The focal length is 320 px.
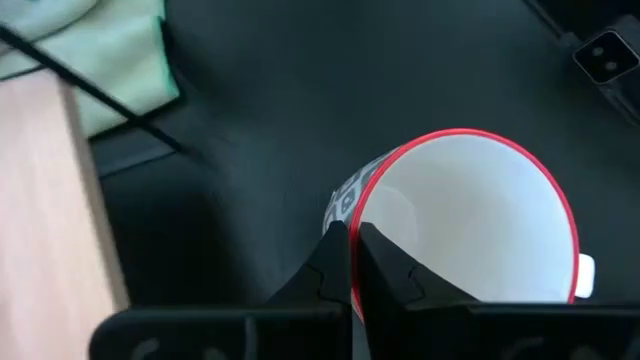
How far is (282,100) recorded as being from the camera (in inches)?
12.78

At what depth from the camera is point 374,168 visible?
11.0 cm

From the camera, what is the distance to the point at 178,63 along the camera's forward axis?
33.1 centimetres

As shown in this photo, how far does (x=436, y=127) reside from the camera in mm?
319

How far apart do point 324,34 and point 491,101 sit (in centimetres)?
18.2

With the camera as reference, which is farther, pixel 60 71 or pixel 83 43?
pixel 83 43

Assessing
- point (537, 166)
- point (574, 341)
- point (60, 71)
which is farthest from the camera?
point (60, 71)

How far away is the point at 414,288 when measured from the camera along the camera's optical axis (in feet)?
0.207

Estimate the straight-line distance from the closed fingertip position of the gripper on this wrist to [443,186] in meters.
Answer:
0.056

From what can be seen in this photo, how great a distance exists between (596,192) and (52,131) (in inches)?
16.89

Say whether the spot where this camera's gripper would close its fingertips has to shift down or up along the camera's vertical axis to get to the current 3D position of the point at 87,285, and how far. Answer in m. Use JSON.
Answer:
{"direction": "down", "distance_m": 0.032}

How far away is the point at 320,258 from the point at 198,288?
0.266 m

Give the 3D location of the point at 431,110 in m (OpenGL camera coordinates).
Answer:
(0.108, 0.072, -0.321)

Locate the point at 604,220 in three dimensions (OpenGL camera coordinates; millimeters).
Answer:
(265, -35, -301)

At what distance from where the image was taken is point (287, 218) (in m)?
0.310

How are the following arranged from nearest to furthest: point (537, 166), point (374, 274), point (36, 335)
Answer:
point (374, 274), point (537, 166), point (36, 335)

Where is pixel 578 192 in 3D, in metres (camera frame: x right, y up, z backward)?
(0.245, -0.009, -0.307)

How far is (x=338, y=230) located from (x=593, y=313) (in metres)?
0.067

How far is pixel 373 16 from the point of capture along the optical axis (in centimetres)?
33.4

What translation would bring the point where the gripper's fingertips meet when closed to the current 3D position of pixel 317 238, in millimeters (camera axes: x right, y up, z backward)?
(-15, -33, -198)

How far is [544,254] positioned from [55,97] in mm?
243

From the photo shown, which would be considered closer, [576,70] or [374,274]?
[374,274]

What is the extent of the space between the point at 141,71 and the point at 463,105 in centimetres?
31.8

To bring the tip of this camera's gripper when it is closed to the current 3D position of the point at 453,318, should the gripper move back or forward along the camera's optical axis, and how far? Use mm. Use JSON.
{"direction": "back", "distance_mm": 69}

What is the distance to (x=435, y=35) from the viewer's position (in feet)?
1.085

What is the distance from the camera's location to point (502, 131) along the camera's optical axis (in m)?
0.316
